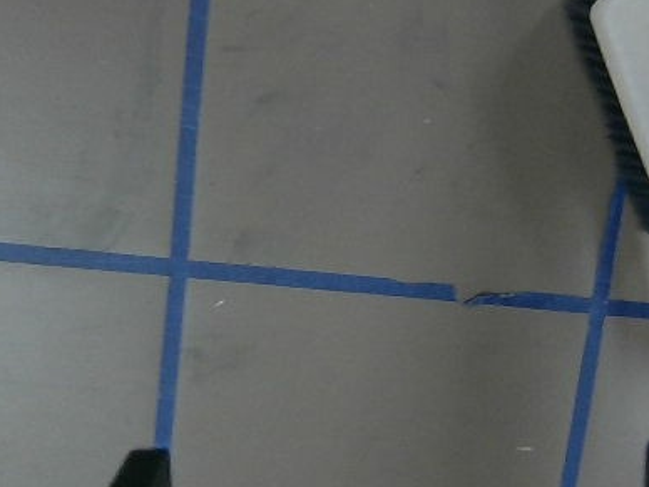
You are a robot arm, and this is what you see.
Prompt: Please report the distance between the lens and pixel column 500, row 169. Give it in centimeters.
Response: 42.3

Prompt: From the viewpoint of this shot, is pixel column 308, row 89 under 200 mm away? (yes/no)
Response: no

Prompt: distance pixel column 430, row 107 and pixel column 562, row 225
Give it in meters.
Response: 0.101

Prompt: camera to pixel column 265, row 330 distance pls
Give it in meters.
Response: 0.436

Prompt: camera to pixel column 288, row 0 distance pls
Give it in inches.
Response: 15.5

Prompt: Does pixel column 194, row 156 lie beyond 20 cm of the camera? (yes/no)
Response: yes

